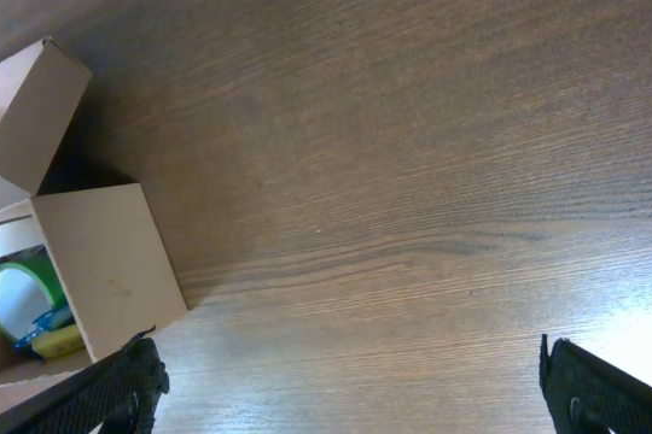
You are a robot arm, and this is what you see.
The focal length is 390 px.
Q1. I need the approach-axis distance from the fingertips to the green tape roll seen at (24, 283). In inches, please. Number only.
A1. 9.1

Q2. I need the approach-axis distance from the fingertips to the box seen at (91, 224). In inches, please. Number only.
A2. 8.2

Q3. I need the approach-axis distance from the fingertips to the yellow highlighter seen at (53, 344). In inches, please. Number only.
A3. 7.9

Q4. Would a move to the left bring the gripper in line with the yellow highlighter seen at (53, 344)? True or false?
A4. True

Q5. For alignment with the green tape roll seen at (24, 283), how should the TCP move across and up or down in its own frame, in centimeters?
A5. left: 31.4, then down: 14.0

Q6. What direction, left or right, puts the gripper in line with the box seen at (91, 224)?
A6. left

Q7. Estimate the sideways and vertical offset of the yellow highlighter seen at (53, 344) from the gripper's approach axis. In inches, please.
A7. left: 11.0, then down: 7.3

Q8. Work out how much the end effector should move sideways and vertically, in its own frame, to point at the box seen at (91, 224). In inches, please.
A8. left: 8.4, then down: 2.6

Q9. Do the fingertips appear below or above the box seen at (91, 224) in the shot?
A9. Below

